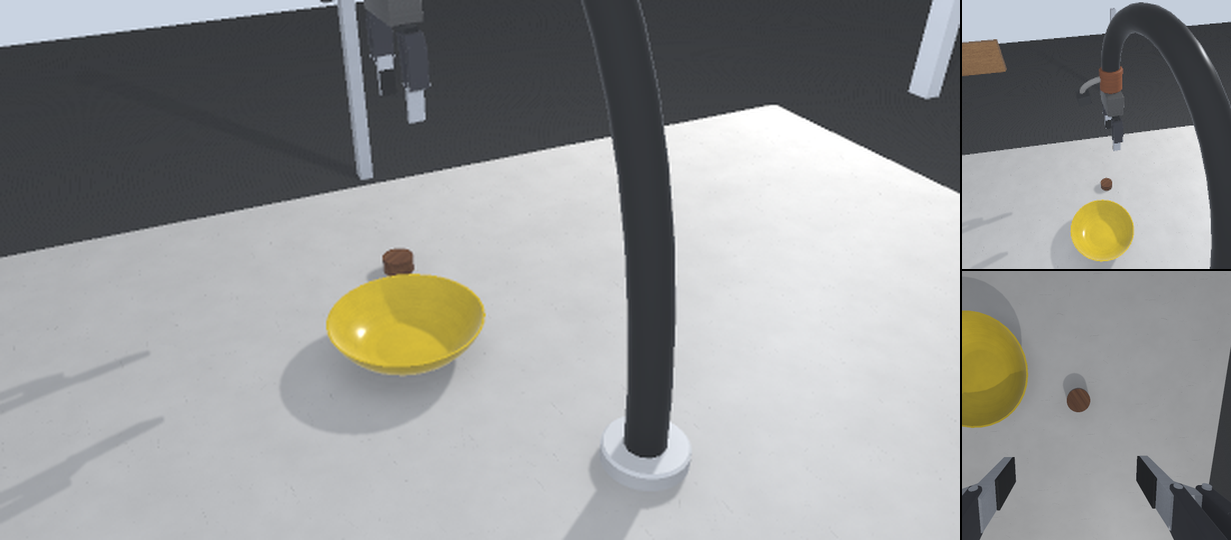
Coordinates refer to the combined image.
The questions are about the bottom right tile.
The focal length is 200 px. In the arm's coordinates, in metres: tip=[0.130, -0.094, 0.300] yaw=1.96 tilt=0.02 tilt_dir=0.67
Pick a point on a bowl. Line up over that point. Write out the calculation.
Bowl: pixel (969, 369)
Where the gripper would land: (1075, 410)
Error right in the image ≈ -0.192 m
Error up in the image ≈ 0.078 m
Image right, in the arm's axes = (cos(yaw), sin(yaw)) = (cos(1.96), sin(1.96)) = (-0.379, 0.925)
Image up, in the arm's axes = (-sin(yaw), cos(yaw)) = (-0.925, -0.379)
Move = error right × image right + error up × image up = -0.192 × (-0.379, 0.925) + 0.078 × (-0.925, -0.379) = (0.001, -0.207) m
Target = tip + move = (0.130, -0.094) + (0.001, -0.207) = (0.131, -0.301) m
Length of the move = √(0.001² + (-0.207)²) = 0.207 m
Lined up before the move (within 0.02 m)? 0.207 ≥ 0.02, so no
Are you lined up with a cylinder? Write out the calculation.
Cylinder: pixel (1078, 400)
Where the gripper would land: (1075, 410)
Error right in the image ≈ 0.006 m
Error up in the image ≈ 0.022 m
Image right, in the arm's axes = (cos(yaw), sin(yaw)) = (cos(1.96), sin(1.96)) = (-0.379, 0.925)
Image up, in the arm's axes = (-sin(yaw), cos(yaw)) = (-0.925, -0.379)
Move = error right × image right + error up × image up = 0.006 × (-0.379, 0.925) + 0.022 × (-0.925, -0.379) = (-0.023, -0.003) m
Target = tip + move = (0.130, -0.094) + (-0.023, -0.003) = (0.107, -0.097) m
Length of the move = √((-0.023)² + (-0.003)²) = 0.023 m
Lined up (within 0.02 m)? 0.023 ≥ 0.02, so no
